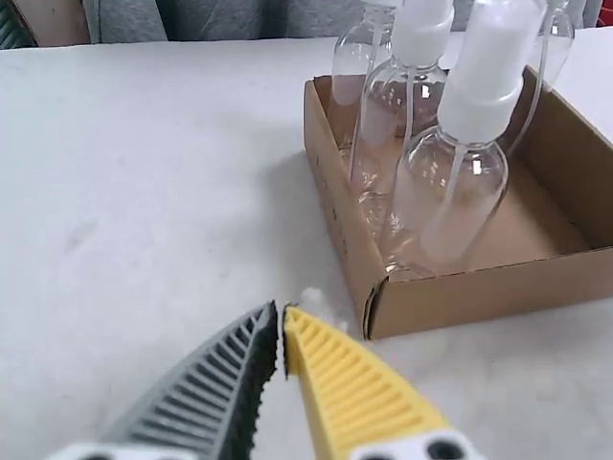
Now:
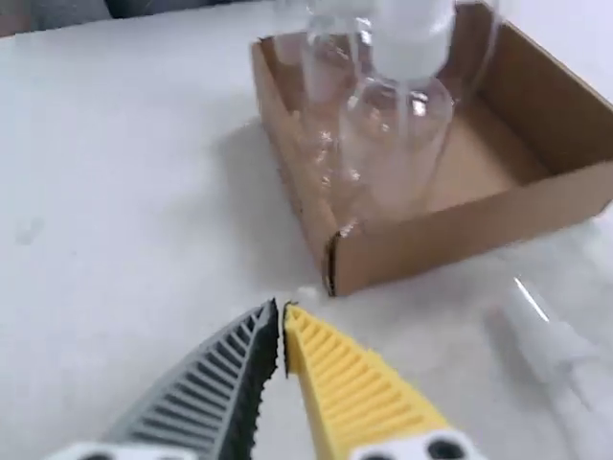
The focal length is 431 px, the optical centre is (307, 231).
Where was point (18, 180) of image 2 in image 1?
[69, 182]
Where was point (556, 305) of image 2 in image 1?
[585, 372]
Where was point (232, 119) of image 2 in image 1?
[277, 149]
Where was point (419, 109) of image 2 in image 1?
[477, 170]
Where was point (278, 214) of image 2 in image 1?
[315, 246]
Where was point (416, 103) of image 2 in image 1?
[475, 164]
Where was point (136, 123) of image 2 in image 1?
[186, 141]
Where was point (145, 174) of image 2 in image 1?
[190, 192]
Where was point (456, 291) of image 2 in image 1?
[486, 346]
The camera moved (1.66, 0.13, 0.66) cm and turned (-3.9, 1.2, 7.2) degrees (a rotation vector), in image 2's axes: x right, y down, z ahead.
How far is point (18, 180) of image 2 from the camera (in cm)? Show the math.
In image 1: (69, 182)
Lens distortion: small
Without the rotation = (69, 182) rotated by (3.9, -1.2, -7.2) degrees = (49, 183)
Shift in x = 49 - 18 = 31 px
Pixels from centre = 49 - 307 = -258 px
Depth = (focal length × move right - pixels from centre × move ahead) / shift = (431 × 1.66 - (-258) × 0.66) / 31 = (715.46 - (-170.28)) / 31 = 885.74 / 31 = 28.6 cm
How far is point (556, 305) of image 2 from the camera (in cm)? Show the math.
In image 1: (585, 372)
Lens distortion: small
Without the rotation = (585, 372) rotated by (3.9, -1.2, -7.2) degrees = (581, 305)
Shift in x = 581 - 556 = 25 px
Pixels from centre = 581 - 307 = 274 px
Depth = (focal length × move right - pixels from centre × move ahead) / shift = (431 × 1.66 - 274 × 0.66) / 25 = (715.46 - 180.84) / 25 = 534.62 / 25 = 21.4 cm
